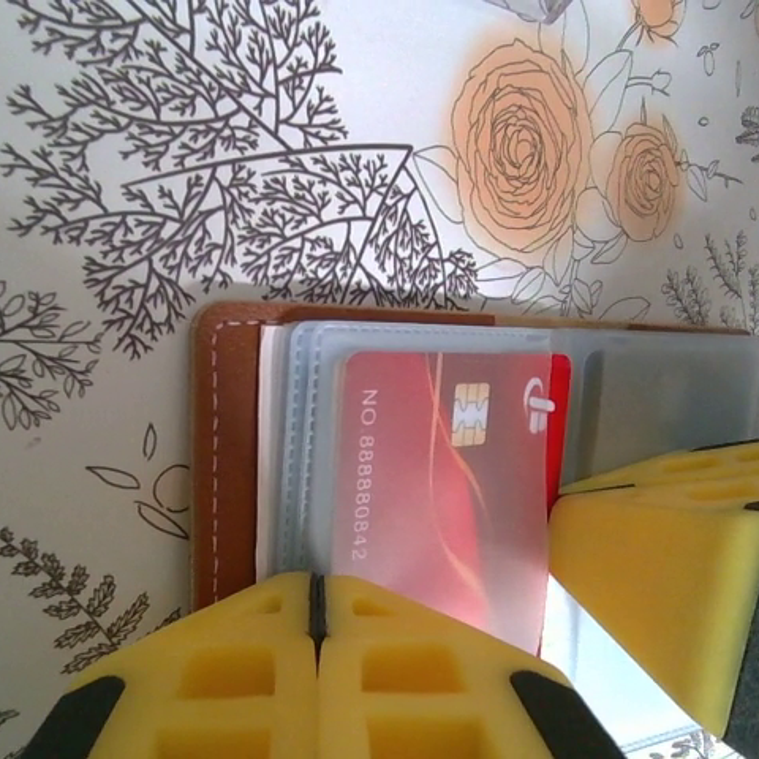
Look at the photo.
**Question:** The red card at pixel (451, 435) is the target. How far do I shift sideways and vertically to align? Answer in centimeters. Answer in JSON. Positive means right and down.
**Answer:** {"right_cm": 2.2, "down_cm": -2.0}

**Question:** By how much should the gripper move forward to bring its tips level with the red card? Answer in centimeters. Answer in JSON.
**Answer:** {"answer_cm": 1.7}

